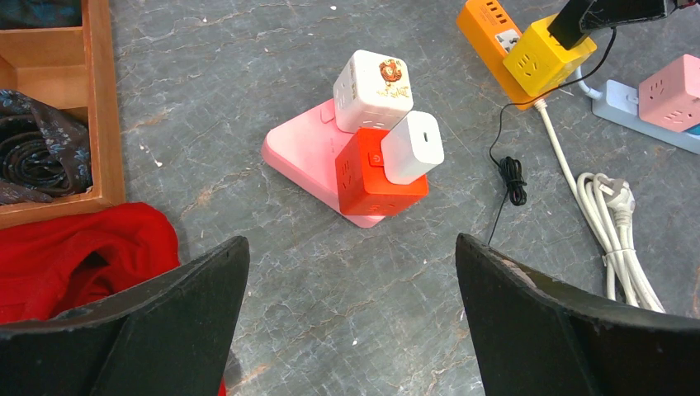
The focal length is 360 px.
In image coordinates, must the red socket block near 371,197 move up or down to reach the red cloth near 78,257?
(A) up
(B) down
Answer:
(B) down
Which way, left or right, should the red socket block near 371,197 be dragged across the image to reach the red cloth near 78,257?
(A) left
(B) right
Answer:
(A) left
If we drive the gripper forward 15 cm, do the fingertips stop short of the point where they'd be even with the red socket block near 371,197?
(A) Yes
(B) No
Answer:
(B) No
